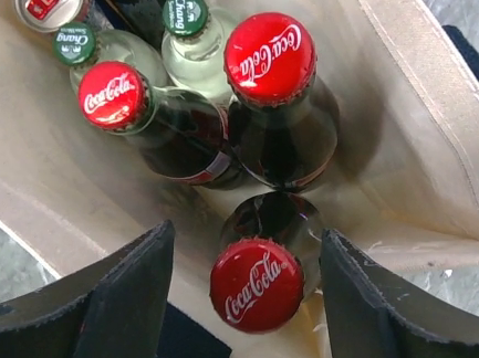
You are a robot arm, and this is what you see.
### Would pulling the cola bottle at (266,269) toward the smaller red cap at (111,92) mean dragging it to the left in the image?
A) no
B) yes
B) yes

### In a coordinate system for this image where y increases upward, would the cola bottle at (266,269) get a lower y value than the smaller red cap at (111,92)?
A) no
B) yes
B) yes

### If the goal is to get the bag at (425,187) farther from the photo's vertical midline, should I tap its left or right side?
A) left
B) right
A) left

